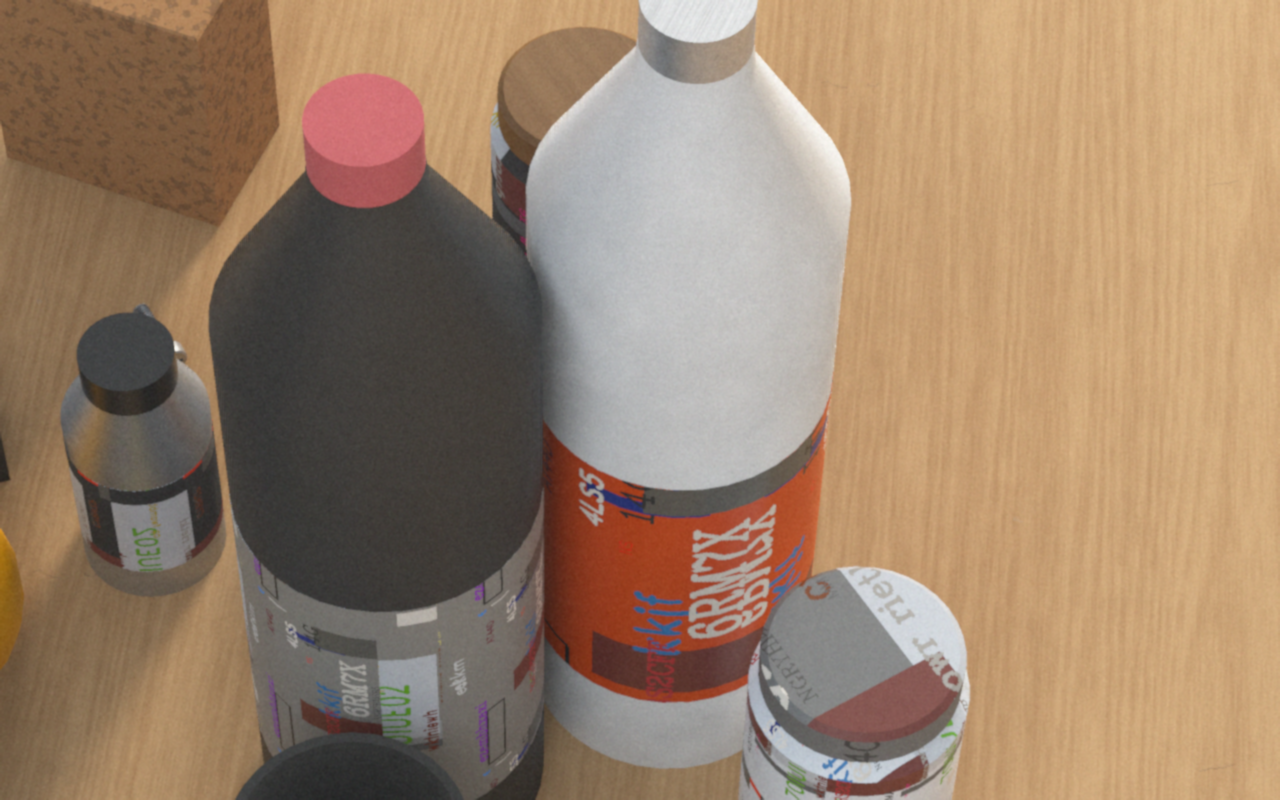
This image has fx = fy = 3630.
Which is the more faraway one, the surface at column 182, row 224 or the jar near column 855, row 693? Reply in plain English.
When the surface at column 182, row 224 and the jar near column 855, row 693 are compared by camera distance, the farther is the surface at column 182, row 224.

Estimate the camera's range to the bottle near column 142, row 459. Reply in plain English.
The camera is separated from the bottle near column 142, row 459 by 111.9 centimetres.

From the camera's point of view, is the surface at column 929, row 619 more than 200 centimetres away? (Y/N)
N

how far the jar near column 855, row 693 from the bottle near column 142, row 459
Reply in plain English.
Taking depth into account, the jar near column 855, row 693 and the bottle near column 142, row 459 are 24.8 centimetres apart.

Estimate the distance that separates the surface at column 182, row 224 and the surface at column 331, row 705. Reply in plain English.
The distance of the surface at column 182, row 224 from the surface at column 331, row 705 is about 28.3 centimetres.

